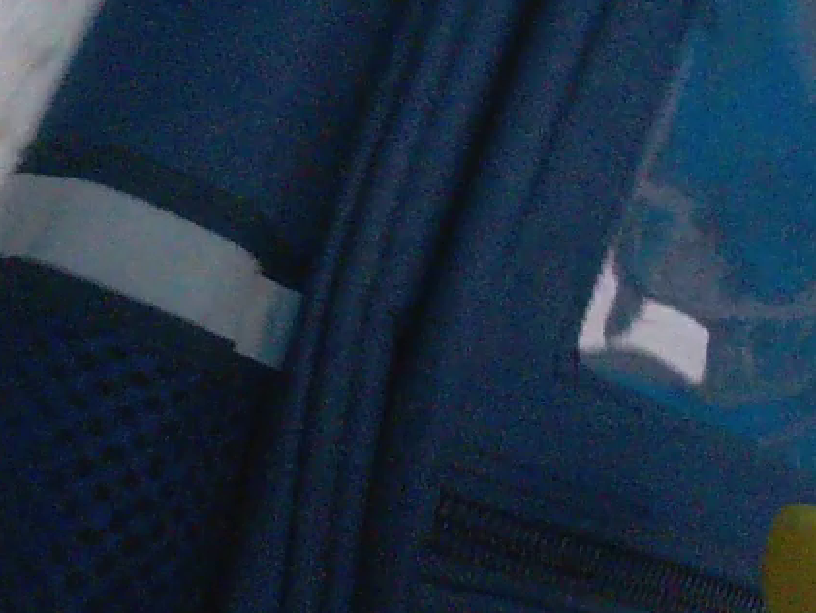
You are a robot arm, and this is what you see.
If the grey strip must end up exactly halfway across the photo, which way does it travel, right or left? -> right
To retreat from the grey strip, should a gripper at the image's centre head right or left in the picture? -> right
